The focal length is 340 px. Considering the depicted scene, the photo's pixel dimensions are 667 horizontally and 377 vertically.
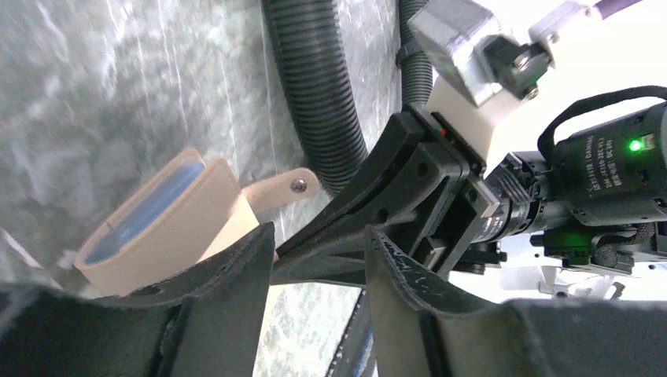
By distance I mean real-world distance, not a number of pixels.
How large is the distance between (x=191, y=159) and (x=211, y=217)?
0.155ft

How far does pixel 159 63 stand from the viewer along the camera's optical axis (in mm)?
162

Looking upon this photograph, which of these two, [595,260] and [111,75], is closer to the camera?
[111,75]

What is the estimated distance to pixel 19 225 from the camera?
0.384ft

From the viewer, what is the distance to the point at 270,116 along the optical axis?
24.1 centimetres

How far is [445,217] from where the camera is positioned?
184 millimetres

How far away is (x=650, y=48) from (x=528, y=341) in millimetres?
679

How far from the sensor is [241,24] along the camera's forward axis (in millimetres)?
212

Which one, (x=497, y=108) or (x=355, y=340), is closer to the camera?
(x=497, y=108)

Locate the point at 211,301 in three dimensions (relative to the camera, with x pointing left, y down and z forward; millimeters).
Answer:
(26, 24, 73)

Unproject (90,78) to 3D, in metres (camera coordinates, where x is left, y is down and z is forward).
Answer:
(0.098, -0.045, 0.135)

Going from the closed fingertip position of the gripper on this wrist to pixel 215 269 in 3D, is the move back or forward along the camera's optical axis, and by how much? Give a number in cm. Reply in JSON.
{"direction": "back", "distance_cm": 5.8}

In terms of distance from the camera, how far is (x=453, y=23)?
0.140 m

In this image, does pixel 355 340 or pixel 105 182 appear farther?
pixel 355 340

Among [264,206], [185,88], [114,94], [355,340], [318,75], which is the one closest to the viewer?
[114,94]

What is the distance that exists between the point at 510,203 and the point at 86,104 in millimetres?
213

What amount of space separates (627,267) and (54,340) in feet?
1.026

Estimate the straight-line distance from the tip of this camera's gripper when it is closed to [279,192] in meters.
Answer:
0.065

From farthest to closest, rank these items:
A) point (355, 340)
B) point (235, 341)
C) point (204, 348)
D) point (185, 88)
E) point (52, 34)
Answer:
1. point (355, 340)
2. point (185, 88)
3. point (52, 34)
4. point (235, 341)
5. point (204, 348)

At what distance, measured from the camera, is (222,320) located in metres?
0.081

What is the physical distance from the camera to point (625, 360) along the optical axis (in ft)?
0.099

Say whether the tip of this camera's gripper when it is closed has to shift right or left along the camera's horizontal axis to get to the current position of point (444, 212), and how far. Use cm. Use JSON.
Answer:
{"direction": "right", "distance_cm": 6.4}

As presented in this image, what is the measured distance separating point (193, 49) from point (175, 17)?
0.054 feet

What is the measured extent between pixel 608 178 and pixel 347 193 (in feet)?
0.433

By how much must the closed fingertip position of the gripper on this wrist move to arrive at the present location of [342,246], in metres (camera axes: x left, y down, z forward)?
(-0.012, 0.014, 0.043)

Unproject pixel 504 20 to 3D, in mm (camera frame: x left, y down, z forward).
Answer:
(-66, -65, 129)

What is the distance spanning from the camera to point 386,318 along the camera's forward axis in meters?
0.089
